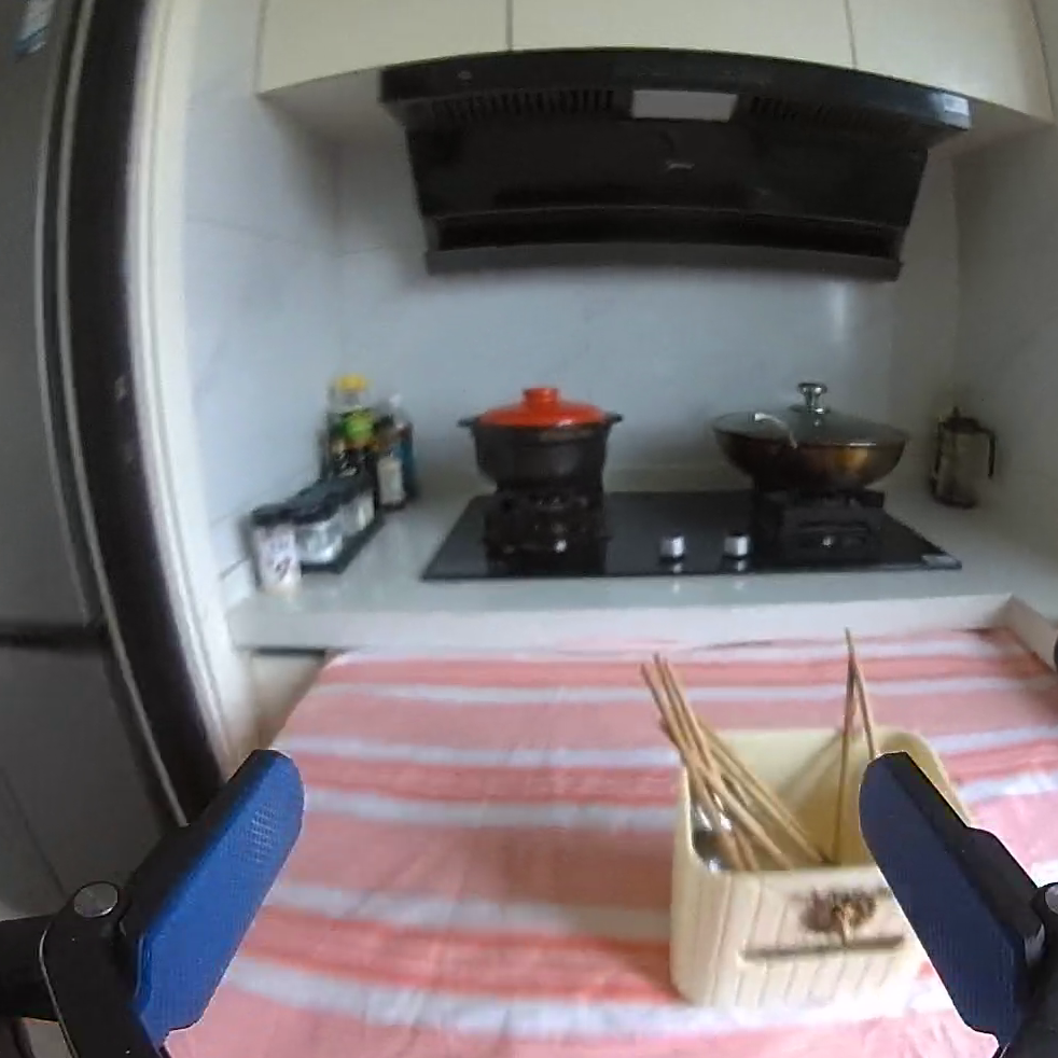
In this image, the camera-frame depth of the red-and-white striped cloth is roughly 306 millimetres.
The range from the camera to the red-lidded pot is 928 millimetres.
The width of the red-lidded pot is 196 millimetres.
